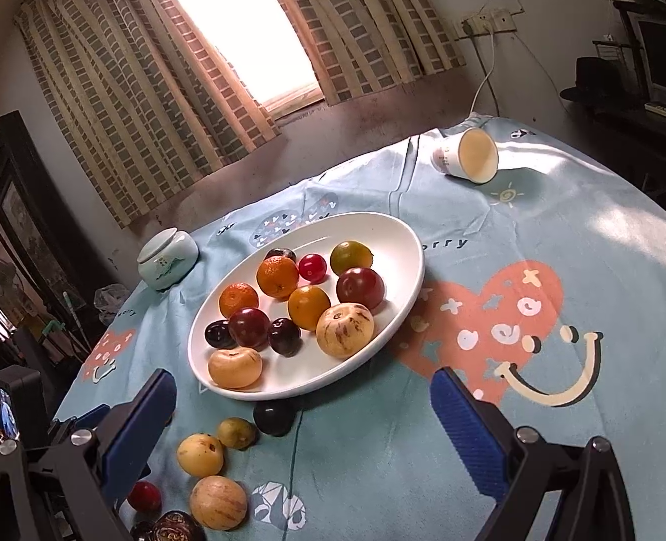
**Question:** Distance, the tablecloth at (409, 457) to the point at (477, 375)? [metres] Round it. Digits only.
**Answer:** 0.07

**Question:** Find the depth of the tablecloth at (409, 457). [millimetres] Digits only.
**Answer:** 157

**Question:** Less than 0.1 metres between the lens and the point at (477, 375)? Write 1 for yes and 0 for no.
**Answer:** 0

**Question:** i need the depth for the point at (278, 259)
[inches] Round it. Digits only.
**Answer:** 13

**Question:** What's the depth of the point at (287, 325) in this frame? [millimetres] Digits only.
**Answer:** 260

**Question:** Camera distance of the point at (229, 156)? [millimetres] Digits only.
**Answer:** 978

